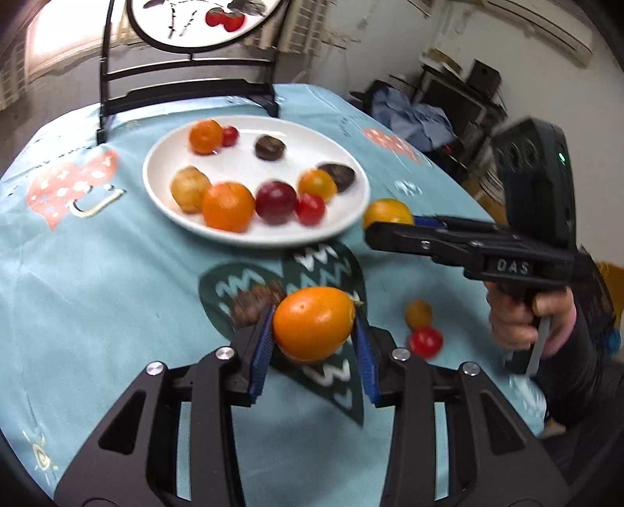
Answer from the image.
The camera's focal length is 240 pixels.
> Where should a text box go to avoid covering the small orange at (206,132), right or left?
Right.
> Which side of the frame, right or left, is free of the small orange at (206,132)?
Right.
